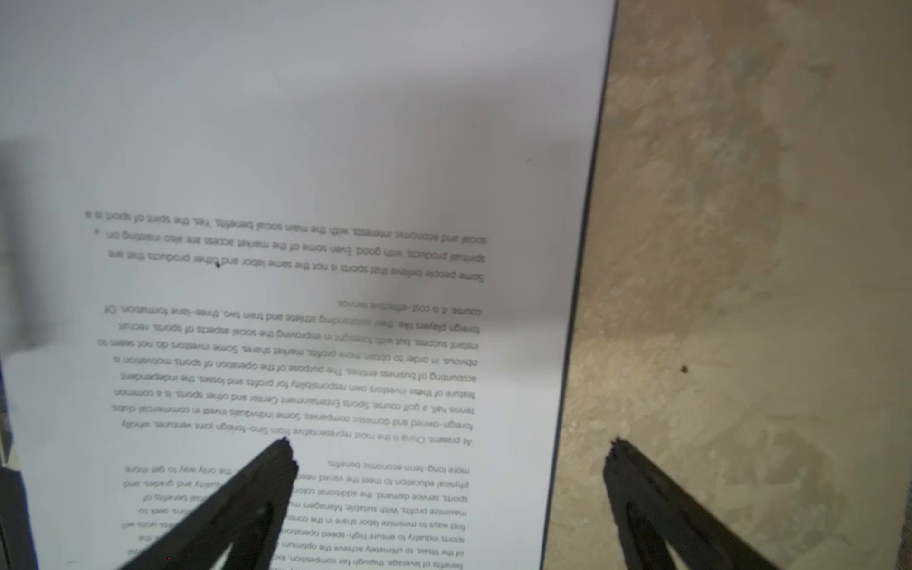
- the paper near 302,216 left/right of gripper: left
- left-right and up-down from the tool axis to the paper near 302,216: 2 inches left, 2 inches up
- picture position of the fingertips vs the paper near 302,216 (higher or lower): lower
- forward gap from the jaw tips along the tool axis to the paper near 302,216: 2 inches
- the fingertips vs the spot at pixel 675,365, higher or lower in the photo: lower
